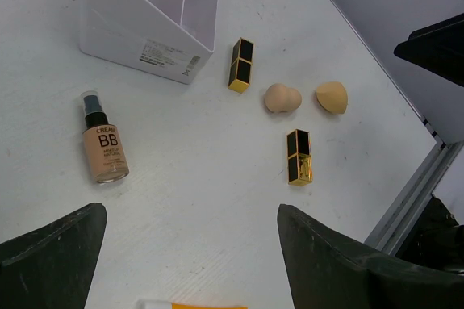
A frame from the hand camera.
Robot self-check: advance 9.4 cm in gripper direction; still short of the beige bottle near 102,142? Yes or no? Yes
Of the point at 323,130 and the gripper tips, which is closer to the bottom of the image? The gripper tips
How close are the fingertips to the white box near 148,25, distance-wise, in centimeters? 24.2
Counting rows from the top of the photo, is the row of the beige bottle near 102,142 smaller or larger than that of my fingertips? Smaller
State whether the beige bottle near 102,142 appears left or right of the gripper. left
